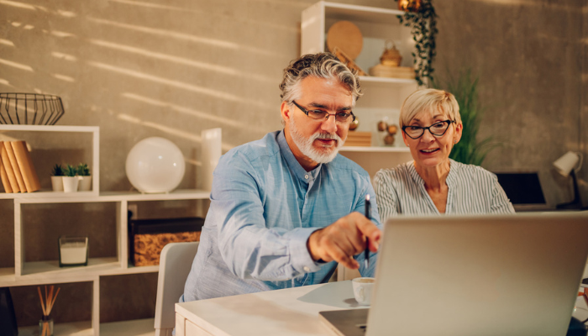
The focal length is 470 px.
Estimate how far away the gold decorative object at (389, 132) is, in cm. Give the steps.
Endpoints: (385, 121), (385, 145)
Real span ≈ 16.1 cm
Span in pixels = 145 - 121 = 24 px
Depth = focal length × real span / span in pixels = 470 × 16.1 / 24 = 315.3 cm
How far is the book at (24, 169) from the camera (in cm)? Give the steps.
Endpoints: (17, 140), (34, 191)
Real span ≈ 26.2 cm
Span in pixels = √((34 - 17)² + (191 - 140)²) = 54 px
Depth = focal length × real span / span in pixels = 470 × 26.2 / 54 = 228.0 cm
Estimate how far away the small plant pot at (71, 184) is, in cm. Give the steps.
Endpoints: (62, 179), (80, 179)
Real span ≈ 9.2 cm
Span in pixels = 80 - 62 = 18 px
Depth = focal length × real span / span in pixels = 470 × 9.2 / 18 = 240.2 cm
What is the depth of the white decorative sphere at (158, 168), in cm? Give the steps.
Endpoints: (125, 165), (185, 165)
Real span ≈ 31.7 cm
Span in pixels = 185 - 125 = 60 px
Depth = focal length × real span / span in pixels = 470 × 31.7 / 60 = 248.3 cm
